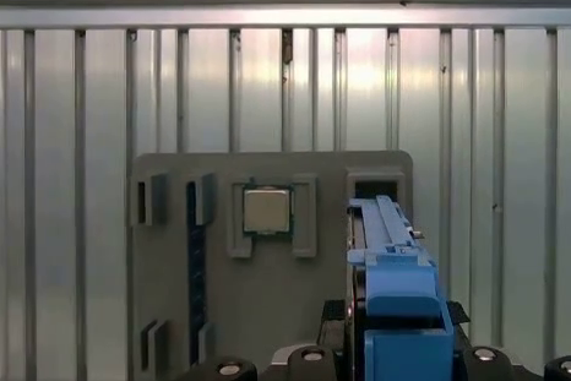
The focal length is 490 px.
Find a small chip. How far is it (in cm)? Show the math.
Position in the image: (267, 210)
Opposite edges: (267, 186), (267, 234)
Apparent size = 234 - 186 = 48 px
Actual size: about 3.4 cm
Depth = focal length * actual size / apparent size = 490 * 3.4 / 48 = 34.7 cm
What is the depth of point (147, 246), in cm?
36.3
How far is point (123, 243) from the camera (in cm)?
37.0
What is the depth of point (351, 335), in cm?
13.3
